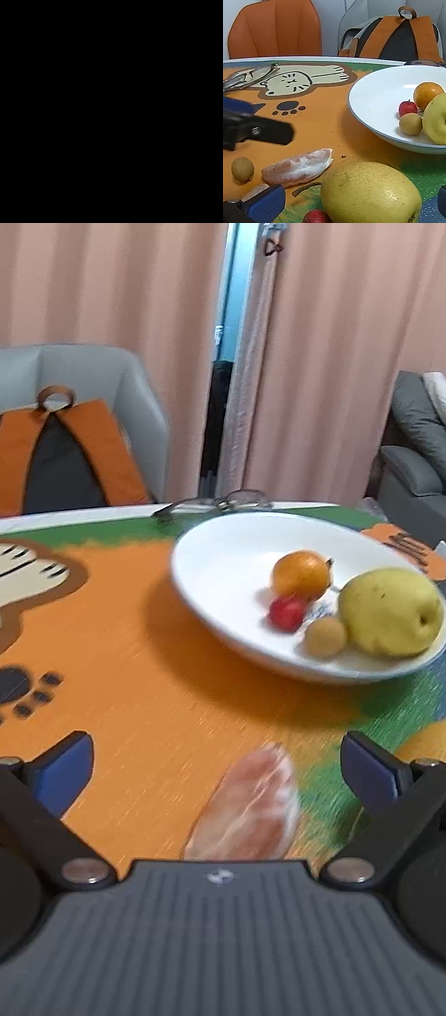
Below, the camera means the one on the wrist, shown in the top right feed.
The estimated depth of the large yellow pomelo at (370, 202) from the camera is 14 centimetres.
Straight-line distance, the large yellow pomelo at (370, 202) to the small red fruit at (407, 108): 17 centimetres.
